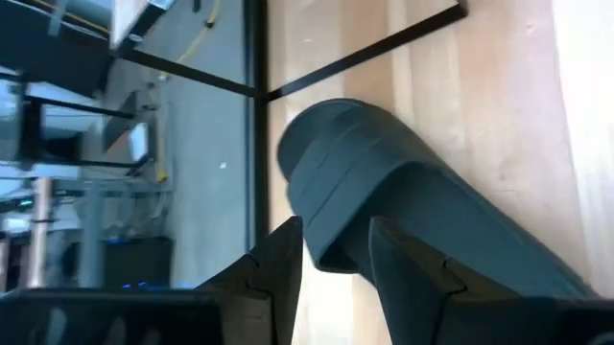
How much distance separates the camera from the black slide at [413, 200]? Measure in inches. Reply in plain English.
Measured from the camera, the black slide at [413, 200] is 7.4 inches away.
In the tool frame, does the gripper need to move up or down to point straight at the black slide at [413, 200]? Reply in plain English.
In the gripper's frame, pointing straight at the black slide at [413, 200] requires the gripper to move down.
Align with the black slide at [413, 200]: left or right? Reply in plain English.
Compared with the jaws, the black slide at [413, 200] is off to the right.
